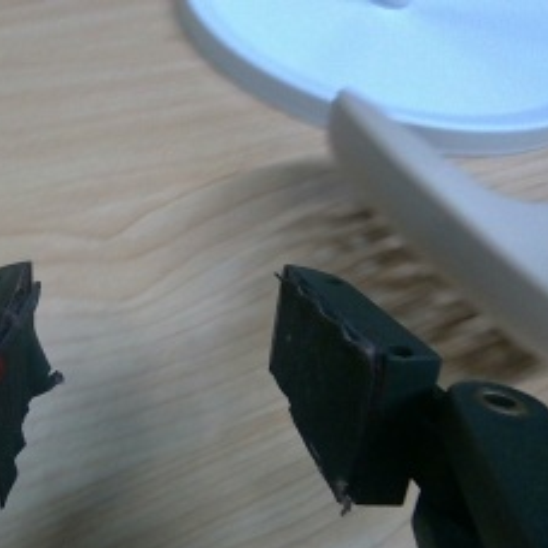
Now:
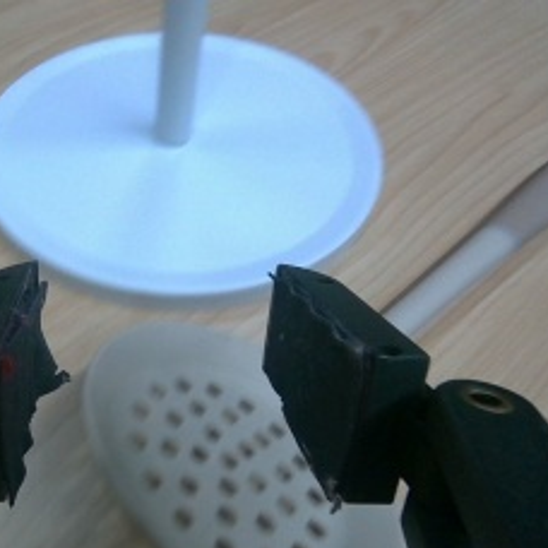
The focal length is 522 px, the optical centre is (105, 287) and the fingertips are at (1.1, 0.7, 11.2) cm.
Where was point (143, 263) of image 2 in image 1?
[350, 88]
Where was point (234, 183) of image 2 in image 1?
[451, 50]
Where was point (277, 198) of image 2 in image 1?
[497, 71]
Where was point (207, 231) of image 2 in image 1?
[418, 81]
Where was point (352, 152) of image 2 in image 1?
out of view
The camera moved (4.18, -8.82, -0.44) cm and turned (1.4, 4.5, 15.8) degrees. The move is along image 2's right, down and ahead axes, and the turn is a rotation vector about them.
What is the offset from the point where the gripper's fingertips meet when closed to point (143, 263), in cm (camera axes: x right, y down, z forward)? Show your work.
Match in image 1: (350, 88)
Lens distortion: small
With the camera's turn undone = (350, 88) rotated by (-1.4, -4.5, -15.8) degrees = (242, 57)
Parallax in y = 57 - 263 = -206 px
Pixels from centre = 57 - 287 = -230 px
Depth = (focal length × move down - pixels from centre × move ahead) / parallax = (522 × (-8.82) - (-230) × (-0.44)) / (-206) = (-4604.04 - 101.2) / (-206) = -4705.24 / (-206) = 22.8 cm
Right of the camera = (x - centre x) × depth / focal length = (143 - 105) × 22.8 / 522 = 1.7 cm
Down from the camera = (y - centre y) × depth / focal length = (263 - 287) × 22.8 / 522 = -1.0 cm
Offset = (right, down, depth) - fingertips = (1.7, -1.0, 22.8) - (1.1, 0.7, 11.2) = (0.6, -1.7, 11.6) cm
Between the fingers? no
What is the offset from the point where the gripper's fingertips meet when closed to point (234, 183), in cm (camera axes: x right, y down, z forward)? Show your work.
Match in image 1: (451, 50)
Lens distortion: small
With the camera's turn undone = (451, 50) rotated by (-1.4, -4.5, -15.8) degrees = (321, 0)
Parallax in y = 0 - 183 = -183 px
Pixels from centre = 0 - 287 = -287 px
Depth = (focal length × move down - pixels from centre × move ahead) / parallax = (522 × (-8.82) - (-287) × (-0.44)) / (-183) = (-4604.04 - 126.28) / (-183) = -4730.32 / (-183) = 25.8 cm
Right of the camera = (x - centre x) × depth / focal length = (234 - 105) × 25.8 / 522 = 6.4 cm
Down from the camera = (y - centre y) × depth / focal length = (183 - 287) × 25.8 / 522 = -5.1 cm
Offset = (right, down, depth) - fingertips = (6.4, -5.1, 25.8) - (1.1, 0.7, 11.2) = (5.3, -5.8, 14.6) cm
Between the fingers? no
